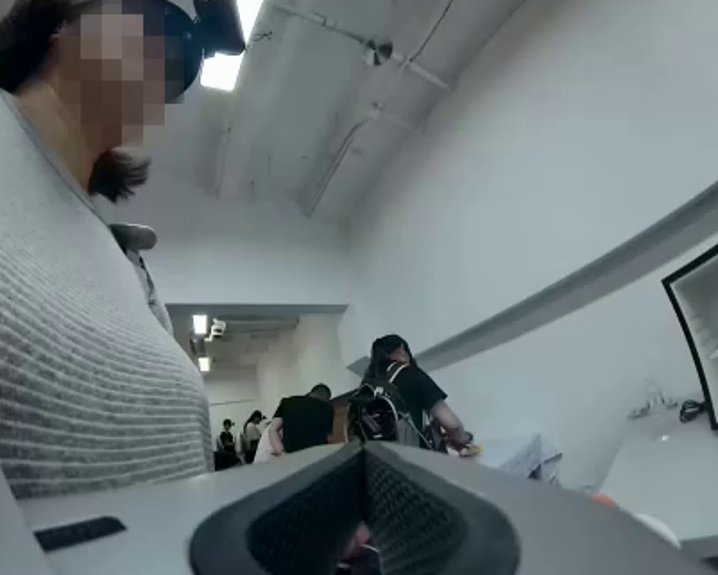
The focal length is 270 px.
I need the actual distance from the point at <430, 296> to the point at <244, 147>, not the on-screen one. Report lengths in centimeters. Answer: 193.6cm
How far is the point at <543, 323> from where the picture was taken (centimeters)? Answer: 133.6cm
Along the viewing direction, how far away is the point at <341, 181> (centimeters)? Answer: 249.1cm
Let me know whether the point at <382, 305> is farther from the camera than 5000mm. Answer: no
